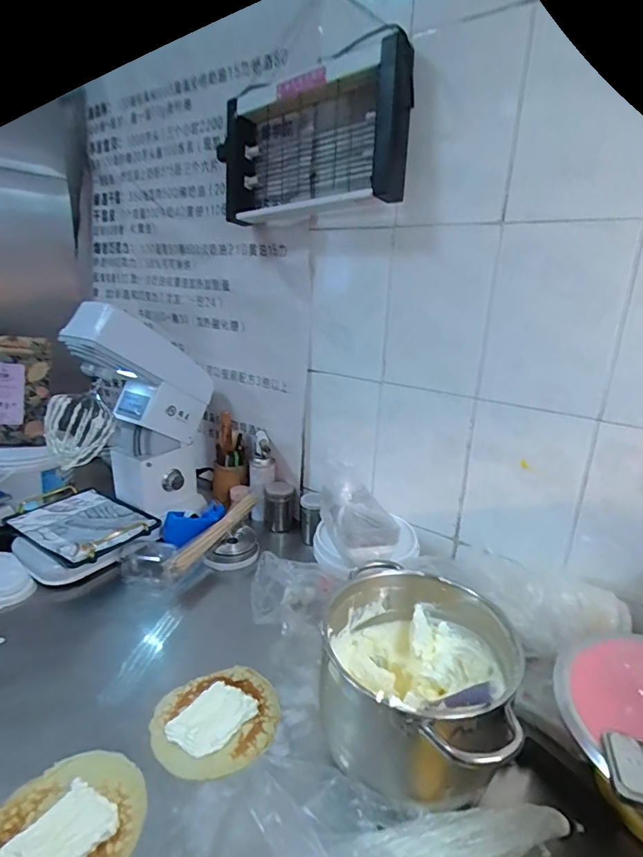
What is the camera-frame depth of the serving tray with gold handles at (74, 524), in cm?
107.3
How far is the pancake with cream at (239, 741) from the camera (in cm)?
67.2
